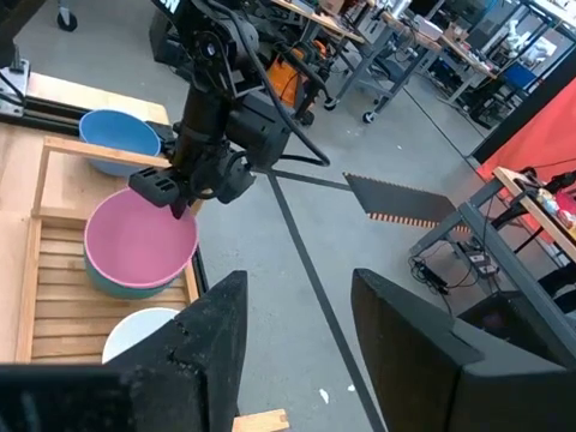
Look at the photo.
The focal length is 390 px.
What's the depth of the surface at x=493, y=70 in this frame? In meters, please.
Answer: 5.99 m.
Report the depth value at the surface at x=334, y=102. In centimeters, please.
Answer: 385 cm.
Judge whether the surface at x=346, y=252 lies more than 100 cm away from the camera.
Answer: Yes.
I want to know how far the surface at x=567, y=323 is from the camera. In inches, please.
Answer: 81 in.
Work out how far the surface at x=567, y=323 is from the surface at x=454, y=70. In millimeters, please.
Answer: 5874 mm.
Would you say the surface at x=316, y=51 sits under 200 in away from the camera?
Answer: Yes.
